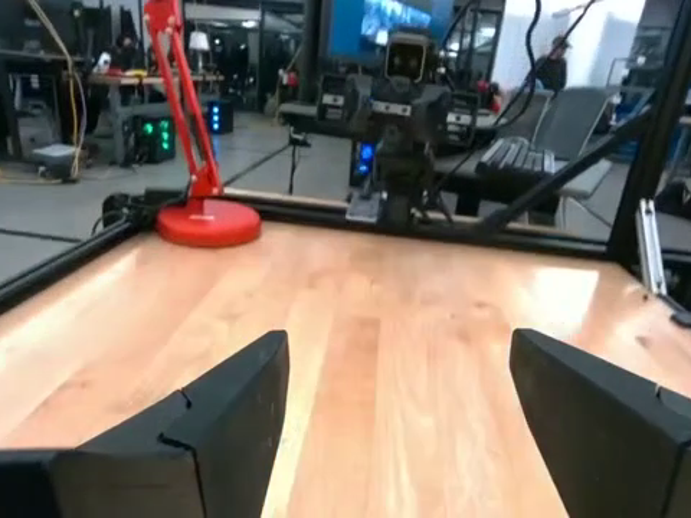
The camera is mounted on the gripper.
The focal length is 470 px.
**Question:** Measure the surface at (687, 239) to the surface at (265, 436), straight line. I need it in m. A rough figure will do. Digits only.
**Answer:** 4.72

**Question:** How far is the surface at (48, 318) located from the surface at (141, 354) in m? A rough figure will do. Digits only.
**Answer:** 0.11

**Question:** How far away from the viewer does the surface at (141, 354) sit in m? A rough figure will do. Digits only.
**Answer:** 0.40

**Question:** How much distance separates the camera from the surface at (265, 436) in m? A rough figure will do. Digits only.
**Answer:** 0.09

